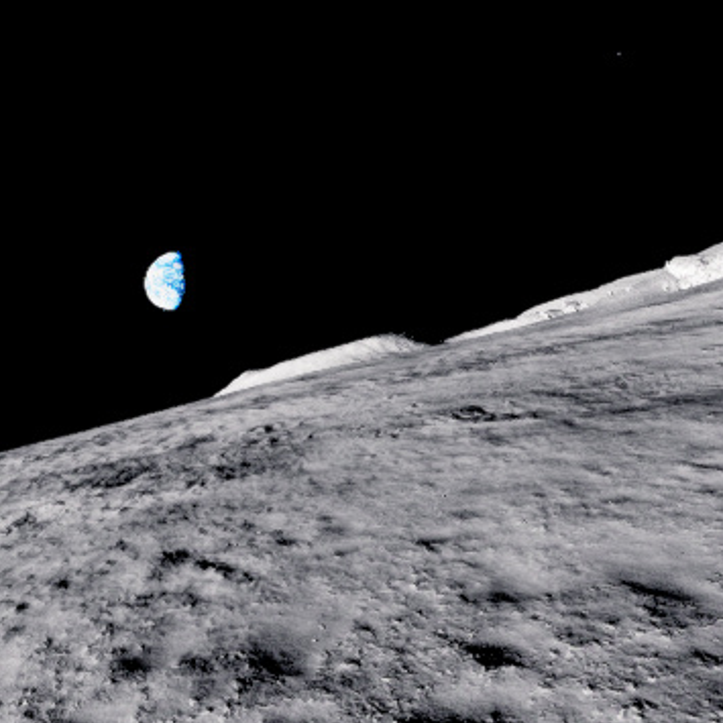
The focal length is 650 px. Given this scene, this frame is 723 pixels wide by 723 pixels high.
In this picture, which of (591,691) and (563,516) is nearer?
(591,691)

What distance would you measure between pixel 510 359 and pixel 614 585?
25476mm

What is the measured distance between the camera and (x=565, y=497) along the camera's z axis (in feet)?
33.3

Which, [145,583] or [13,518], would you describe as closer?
[145,583]

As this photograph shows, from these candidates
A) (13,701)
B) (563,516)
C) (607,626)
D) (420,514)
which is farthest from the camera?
(420,514)

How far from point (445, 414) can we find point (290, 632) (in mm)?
12842

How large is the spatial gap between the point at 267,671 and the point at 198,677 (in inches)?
30.9

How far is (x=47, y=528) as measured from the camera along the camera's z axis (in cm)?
1748

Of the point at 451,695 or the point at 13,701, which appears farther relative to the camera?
the point at 13,701

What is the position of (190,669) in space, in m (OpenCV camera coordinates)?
(-1.77, 3.29, 7.59)

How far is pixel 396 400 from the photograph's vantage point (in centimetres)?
2638

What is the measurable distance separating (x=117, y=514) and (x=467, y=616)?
11809mm

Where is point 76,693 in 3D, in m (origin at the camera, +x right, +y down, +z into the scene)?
(-2.98, 3.53, 7.73)

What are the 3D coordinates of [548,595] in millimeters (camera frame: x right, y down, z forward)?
(2120, 2591, 7234)

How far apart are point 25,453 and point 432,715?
57.1 metres

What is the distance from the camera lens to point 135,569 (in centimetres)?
1175

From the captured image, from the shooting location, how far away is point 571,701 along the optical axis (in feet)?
17.7

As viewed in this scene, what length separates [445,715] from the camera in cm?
565

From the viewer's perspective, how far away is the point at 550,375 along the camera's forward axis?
76.3 ft

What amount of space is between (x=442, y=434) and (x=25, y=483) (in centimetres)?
2256

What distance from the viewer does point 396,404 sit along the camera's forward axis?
2513cm

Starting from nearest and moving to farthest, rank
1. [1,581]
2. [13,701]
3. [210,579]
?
[13,701] → [210,579] → [1,581]

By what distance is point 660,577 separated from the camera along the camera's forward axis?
701 cm
